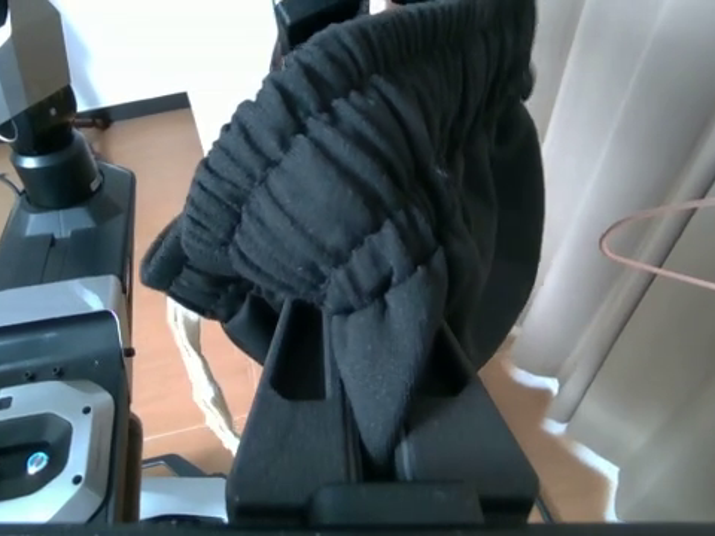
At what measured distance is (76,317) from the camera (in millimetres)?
470

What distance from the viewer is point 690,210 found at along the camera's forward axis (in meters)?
0.773

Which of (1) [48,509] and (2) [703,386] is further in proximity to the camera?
(2) [703,386]

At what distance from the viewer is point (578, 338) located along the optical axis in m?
1.216

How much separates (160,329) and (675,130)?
57.15 inches

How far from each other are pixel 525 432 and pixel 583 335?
32.7 cm

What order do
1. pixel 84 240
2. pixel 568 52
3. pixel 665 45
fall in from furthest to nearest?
1. pixel 568 52
2. pixel 665 45
3. pixel 84 240

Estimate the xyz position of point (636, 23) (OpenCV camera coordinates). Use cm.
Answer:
(45.6, -40.3, 82.4)

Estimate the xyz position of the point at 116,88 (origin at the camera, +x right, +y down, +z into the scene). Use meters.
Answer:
(-1.207, -0.902, 2.294)

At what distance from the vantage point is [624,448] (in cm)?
114.3

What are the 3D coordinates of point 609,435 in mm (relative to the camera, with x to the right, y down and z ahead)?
(580, 388, 1156)

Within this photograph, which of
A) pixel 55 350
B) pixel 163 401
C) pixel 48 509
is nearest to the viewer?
pixel 48 509

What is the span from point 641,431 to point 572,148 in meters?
0.624

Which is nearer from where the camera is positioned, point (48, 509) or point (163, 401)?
point (48, 509)

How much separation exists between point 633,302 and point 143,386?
1298 mm

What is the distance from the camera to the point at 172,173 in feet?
6.863

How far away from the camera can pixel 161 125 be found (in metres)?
2.363

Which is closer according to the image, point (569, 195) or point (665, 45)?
point (665, 45)

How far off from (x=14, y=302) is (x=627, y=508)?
124.9 centimetres

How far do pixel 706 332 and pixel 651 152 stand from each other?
31.9cm

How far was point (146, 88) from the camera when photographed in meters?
2.347

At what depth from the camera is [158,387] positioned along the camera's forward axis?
1.416 metres

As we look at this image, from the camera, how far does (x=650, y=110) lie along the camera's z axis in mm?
839
